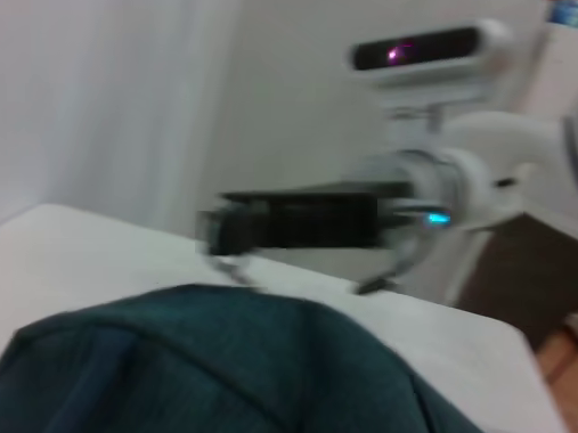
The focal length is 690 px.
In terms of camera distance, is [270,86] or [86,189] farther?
[270,86]

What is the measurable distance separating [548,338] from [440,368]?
0.452 metres

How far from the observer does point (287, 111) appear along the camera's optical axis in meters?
1.612

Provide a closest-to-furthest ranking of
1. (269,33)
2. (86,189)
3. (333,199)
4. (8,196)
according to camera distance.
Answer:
(333,199) < (8,196) < (86,189) < (269,33)

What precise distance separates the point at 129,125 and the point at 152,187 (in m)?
0.238

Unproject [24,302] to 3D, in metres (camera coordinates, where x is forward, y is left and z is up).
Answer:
(0.601, 0.231, -0.075)

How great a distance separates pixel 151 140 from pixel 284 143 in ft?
1.771

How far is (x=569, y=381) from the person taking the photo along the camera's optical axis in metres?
2.229

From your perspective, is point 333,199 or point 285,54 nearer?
point 333,199

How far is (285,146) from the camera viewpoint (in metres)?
1.640

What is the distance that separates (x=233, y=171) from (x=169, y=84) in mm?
526

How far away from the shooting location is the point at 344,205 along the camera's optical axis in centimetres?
37.2

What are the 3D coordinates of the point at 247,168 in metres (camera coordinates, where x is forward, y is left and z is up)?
(1.659, 0.098, 0.117)

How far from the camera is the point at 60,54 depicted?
72.3 cm

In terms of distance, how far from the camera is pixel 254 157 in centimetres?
165.1

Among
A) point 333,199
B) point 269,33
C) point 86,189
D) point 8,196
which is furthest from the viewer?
point 269,33

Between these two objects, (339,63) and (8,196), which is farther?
(339,63)

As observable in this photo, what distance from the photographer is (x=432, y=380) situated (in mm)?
646

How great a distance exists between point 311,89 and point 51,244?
3.197ft

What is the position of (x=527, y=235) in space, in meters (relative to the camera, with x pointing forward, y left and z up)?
(1.019, -0.341, -0.027)

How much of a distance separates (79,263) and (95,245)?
0.056 meters

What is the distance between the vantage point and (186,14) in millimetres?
1125

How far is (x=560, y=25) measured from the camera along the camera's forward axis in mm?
1563
